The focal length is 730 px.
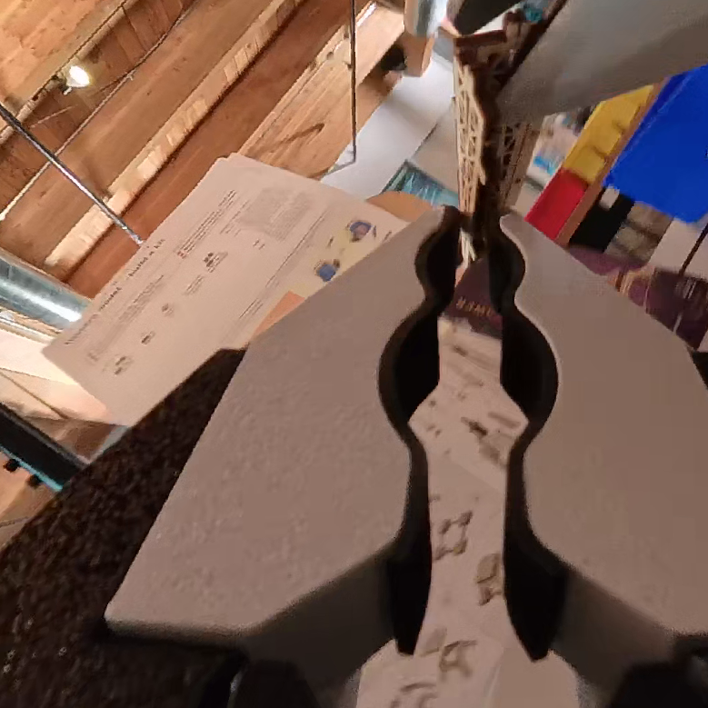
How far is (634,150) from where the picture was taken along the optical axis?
644 millimetres

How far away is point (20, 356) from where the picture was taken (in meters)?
4.57

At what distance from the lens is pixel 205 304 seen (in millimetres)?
728

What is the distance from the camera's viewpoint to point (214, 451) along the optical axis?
0.09 metres
